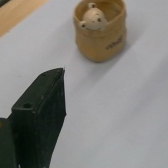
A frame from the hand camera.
In the comparison between point column 77, row 52 and point column 119, row 35, the closer to the camera is point column 119, row 35.
Of the cup at column 100, row 27 and point column 112, row 70, the one in front from the camera's view is the cup at column 100, row 27.
Looking through the camera, point column 115, row 122 is about 303 mm away.
From the viewpoint of this photo, point column 135, row 23 is 382 mm away.
The estimated distance from the cup at column 100, row 27 to point column 155, row 68 is 114 mm.
From the lens, point column 155, row 68 is about 332 mm away.
The straight-line distance between point column 106, row 142 and point column 135, row 23 is 217 mm.
